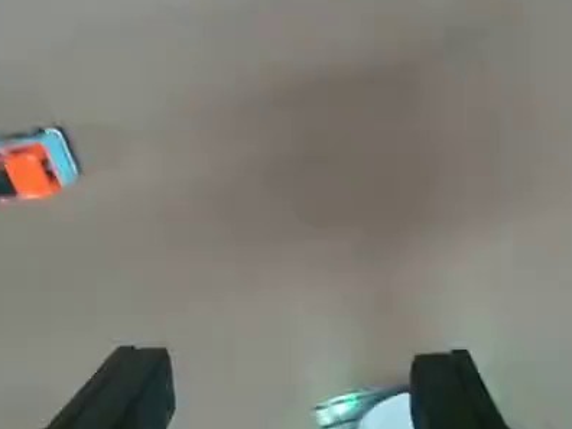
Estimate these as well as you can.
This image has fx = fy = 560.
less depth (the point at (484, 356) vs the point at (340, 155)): the point at (340, 155)
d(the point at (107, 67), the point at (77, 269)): 22.3 cm
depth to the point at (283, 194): 55.1 cm
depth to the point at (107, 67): 48.7 cm
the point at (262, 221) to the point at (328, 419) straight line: 30.3 cm
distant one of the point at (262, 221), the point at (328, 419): the point at (328, 419)
